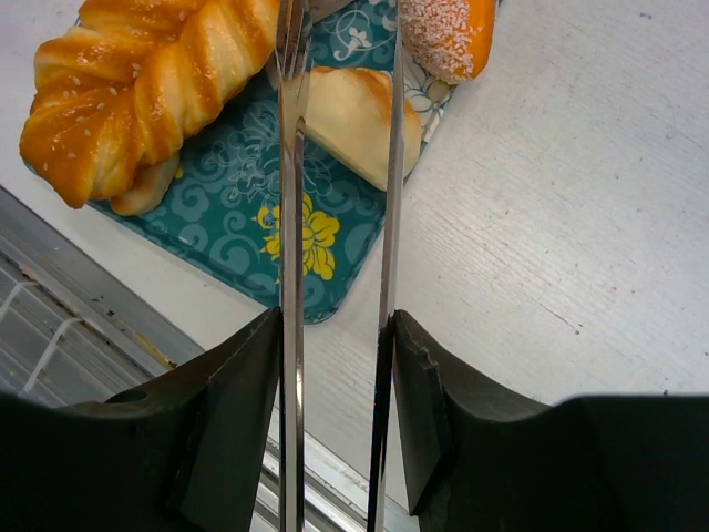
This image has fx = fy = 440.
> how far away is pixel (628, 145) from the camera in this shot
It's 26.5 cm away.
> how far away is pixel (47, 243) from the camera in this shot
It's 33.6 cm away.
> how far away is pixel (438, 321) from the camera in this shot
It's 27.8 cm away.
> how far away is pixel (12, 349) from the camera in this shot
It's 32.9 cm away.
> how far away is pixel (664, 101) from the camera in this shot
It's 26.3 cm away.
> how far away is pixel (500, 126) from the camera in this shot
It's 27.8 cm away.
